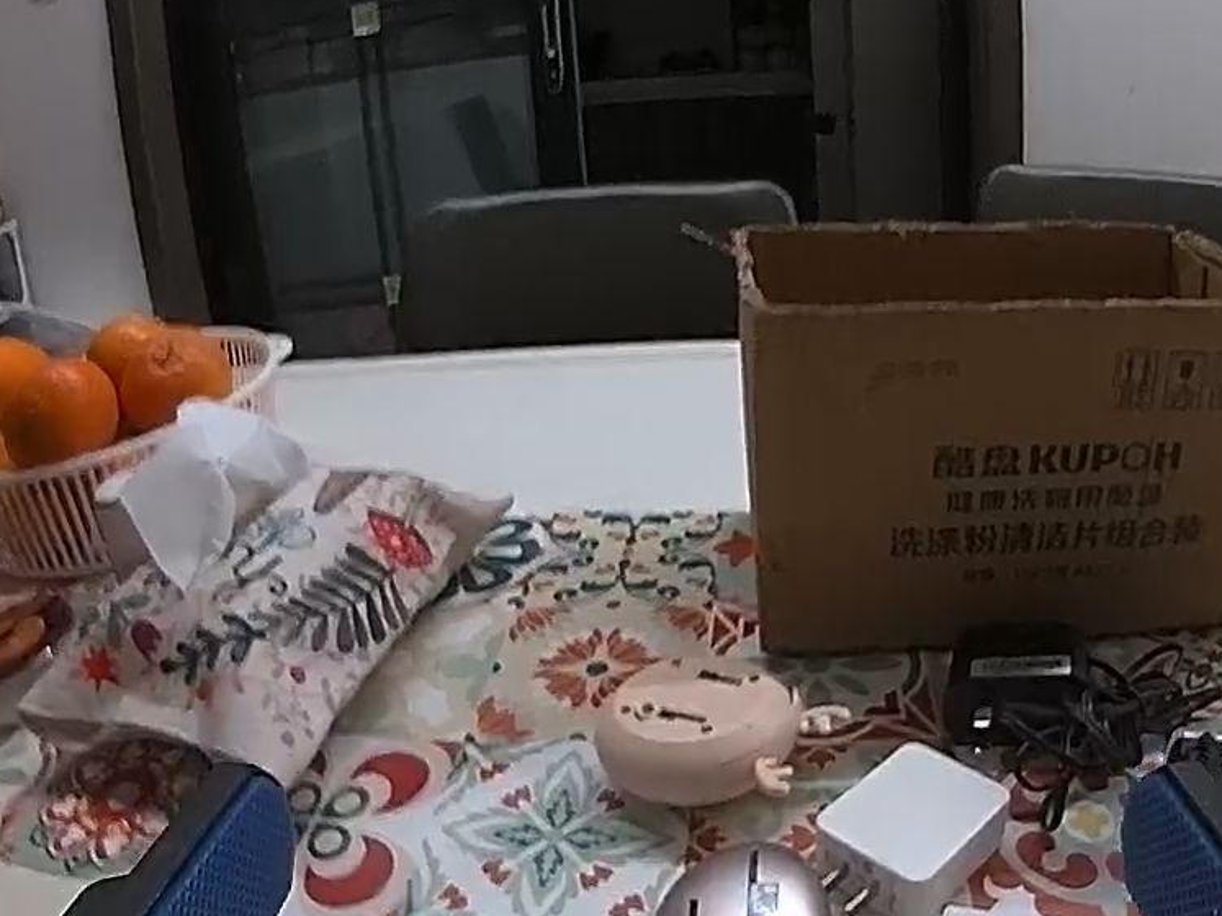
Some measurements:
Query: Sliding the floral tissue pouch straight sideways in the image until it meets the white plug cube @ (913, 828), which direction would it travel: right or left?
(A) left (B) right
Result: B
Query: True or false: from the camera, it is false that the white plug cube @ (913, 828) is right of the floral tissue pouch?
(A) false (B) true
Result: A
